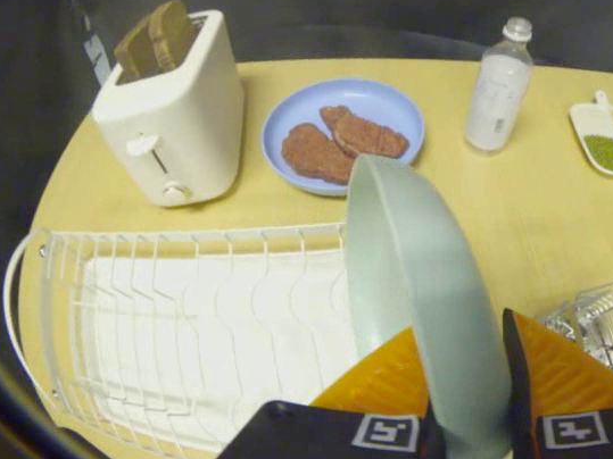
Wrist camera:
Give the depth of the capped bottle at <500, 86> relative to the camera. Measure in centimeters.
About 33.3 cm
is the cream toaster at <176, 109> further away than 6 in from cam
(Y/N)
Y
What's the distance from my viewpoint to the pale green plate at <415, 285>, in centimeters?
About 9.2 cm
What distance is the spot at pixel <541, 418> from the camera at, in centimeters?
About 6.1 cm
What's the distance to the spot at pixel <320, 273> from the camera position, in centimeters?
About 36.9 cm
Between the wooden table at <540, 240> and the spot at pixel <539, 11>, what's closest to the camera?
The wooden table at <540, 240>
